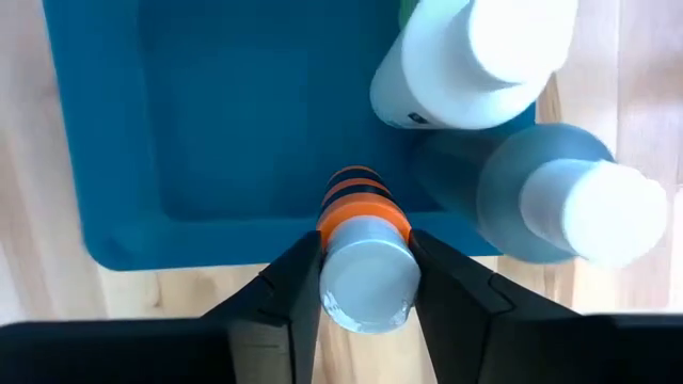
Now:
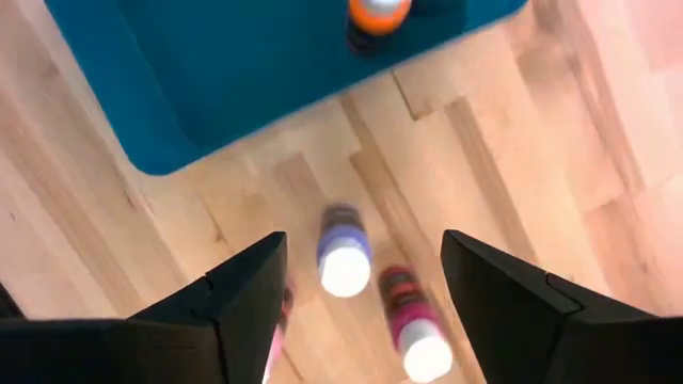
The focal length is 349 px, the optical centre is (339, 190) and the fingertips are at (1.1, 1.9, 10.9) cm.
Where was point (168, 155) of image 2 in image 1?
[136, 241]
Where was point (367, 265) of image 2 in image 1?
out of view
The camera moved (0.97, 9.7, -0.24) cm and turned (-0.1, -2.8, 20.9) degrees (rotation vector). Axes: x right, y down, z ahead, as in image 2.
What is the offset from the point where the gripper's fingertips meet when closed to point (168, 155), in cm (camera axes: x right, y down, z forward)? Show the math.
In image 1: (136, 241)
Lens distortion: small
Without the rotation = (136, 241) rotated by (0.1, 2.8, -20.9) degrees = (188, 303)
Shift in y = 303 - 155 = 148 px
Pixels from centre = 303 - 190 = 113 px
Depth = (focal length * move down - pixels from centre * move ahead) / shift = (349 * 9.7 - 113 * (-0.24)) / 148 = (3385.3 - (-27.12)) / 148 = 3412.42 / 148 = 23.1 cm
Right of the camera = (x - centre x) * depth / focal length = (168 - 339) * 23.1 / 349 = -11.3 cm
Down from the camera = (y - centre y) * depth / focal length = (155 - 190) * 23.1 / 349 = -2.3 cm
From the fingertips = (right, down, depth) - fingertips = (-11.3, -2.3, 23.1) - (1.1, 1.9, 10.9) = (-12.4, -4.2, 12.2) cm
Between the fingers? no
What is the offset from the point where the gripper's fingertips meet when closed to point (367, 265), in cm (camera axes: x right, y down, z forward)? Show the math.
In image 1: out of view, so can't triangulate
Depth ≈ 18.3 cm
Right of the camera = (x - centre x) * depth / focal length = (367 - 339) * 18.3 / 349 = 1.5 cm
Down from the camera = (y - centre y) * depth / focal length = (265 - 190) * 18.3 / 349 = 3.9 cm
From the fingertips = (right, down, depth) - fingertips = (1.5, 3.9, 18.3) - (1.1, 1.9, 10.9) = (0.4, 2.0, 7.4) cm
Between the fingers? no
